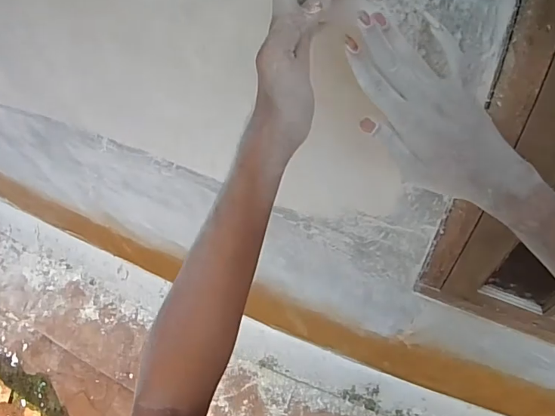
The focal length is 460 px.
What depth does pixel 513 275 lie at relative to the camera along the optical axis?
2.296 ft

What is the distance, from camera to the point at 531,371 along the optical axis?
938mm

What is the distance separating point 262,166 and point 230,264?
0.256ft

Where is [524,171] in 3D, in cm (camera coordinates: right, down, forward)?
(20.0, -3.2, 33.7)

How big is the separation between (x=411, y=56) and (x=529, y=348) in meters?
0.785

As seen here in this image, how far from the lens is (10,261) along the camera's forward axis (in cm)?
199.1

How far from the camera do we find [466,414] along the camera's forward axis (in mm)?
1434

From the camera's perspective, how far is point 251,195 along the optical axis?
0.343 meters

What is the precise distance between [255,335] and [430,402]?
27.85 inches

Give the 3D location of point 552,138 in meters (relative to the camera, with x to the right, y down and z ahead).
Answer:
(0.290, -0.077, 0.422)

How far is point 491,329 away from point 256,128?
0.773m

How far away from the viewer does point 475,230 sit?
0.622 meters

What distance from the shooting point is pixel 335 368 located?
5.126ft

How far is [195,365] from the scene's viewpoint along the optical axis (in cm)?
34.9

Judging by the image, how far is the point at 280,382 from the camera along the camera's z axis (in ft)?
5.150

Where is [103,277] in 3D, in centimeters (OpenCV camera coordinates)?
(-73.4, 28.9, 184.8)
